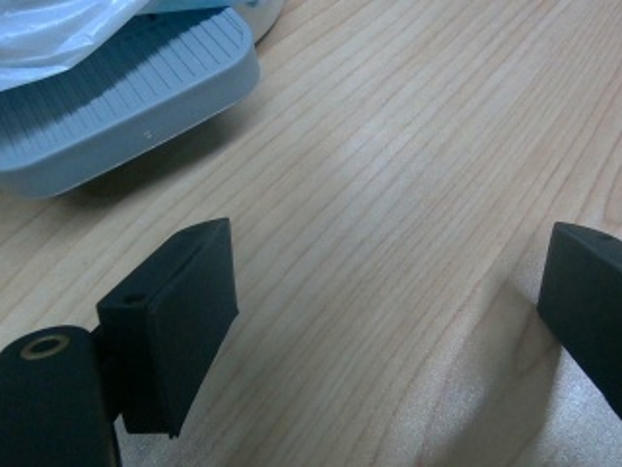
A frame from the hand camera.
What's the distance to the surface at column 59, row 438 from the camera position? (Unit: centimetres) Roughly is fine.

Close to 5 cm.

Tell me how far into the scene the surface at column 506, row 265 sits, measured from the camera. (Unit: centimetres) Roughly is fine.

Around 10 cm.

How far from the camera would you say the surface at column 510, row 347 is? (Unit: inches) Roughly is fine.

It's 4 in away.

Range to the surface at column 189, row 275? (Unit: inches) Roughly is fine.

It's about 3 in away.

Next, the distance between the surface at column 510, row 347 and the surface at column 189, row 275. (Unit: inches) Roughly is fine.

~3 in

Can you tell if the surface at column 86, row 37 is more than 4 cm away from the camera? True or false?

True.

